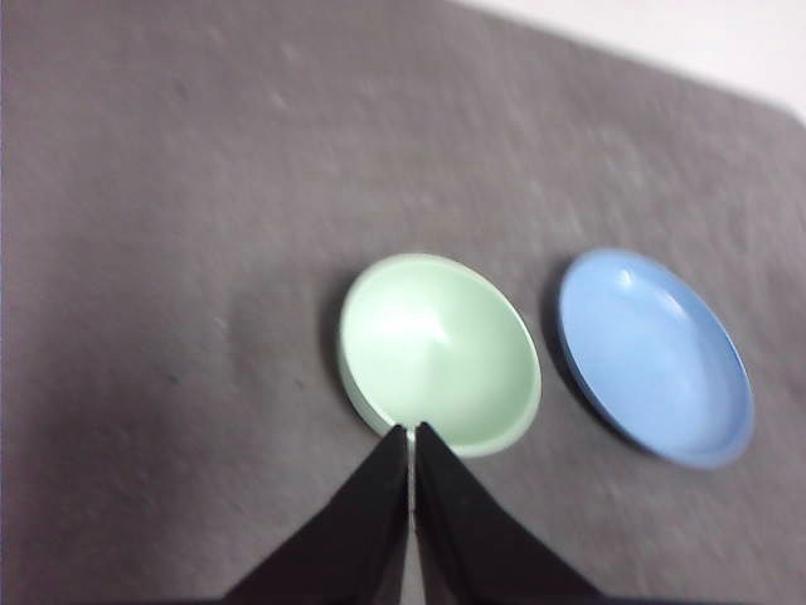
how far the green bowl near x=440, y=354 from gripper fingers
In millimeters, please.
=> about 283 millimeters
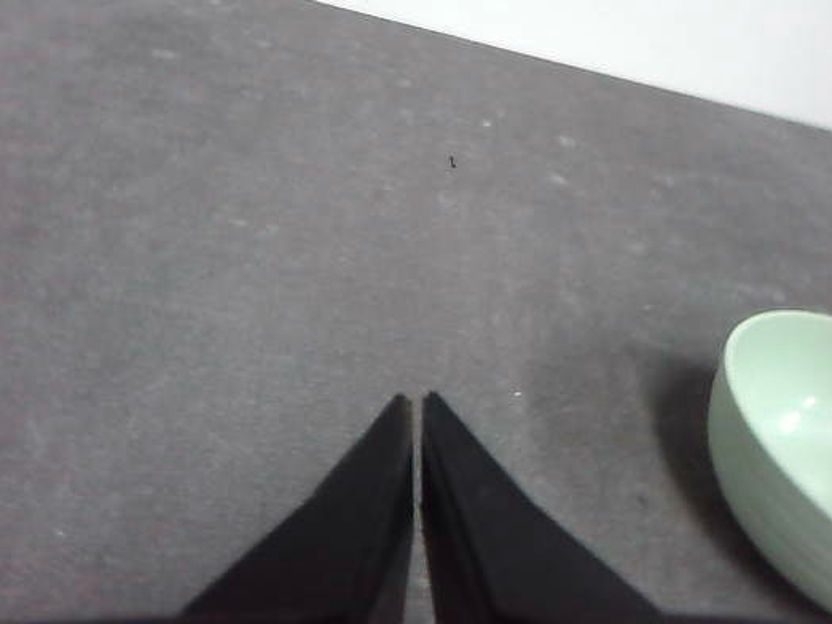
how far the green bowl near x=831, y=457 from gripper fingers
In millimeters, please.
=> about 261 millimeters
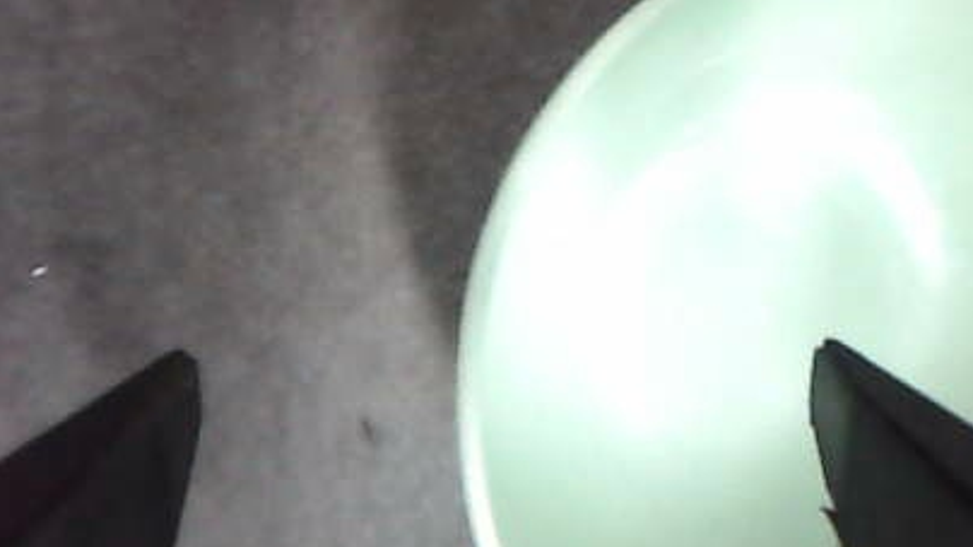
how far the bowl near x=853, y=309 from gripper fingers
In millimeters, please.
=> about 107 millimeters
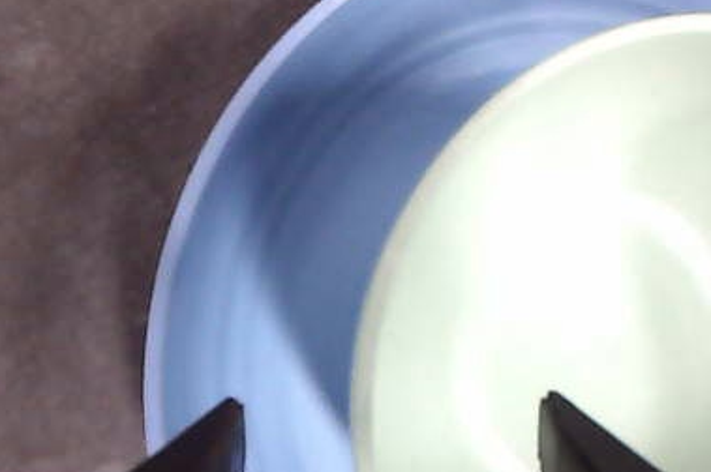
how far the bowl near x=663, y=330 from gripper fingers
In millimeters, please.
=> about 108 millimeters
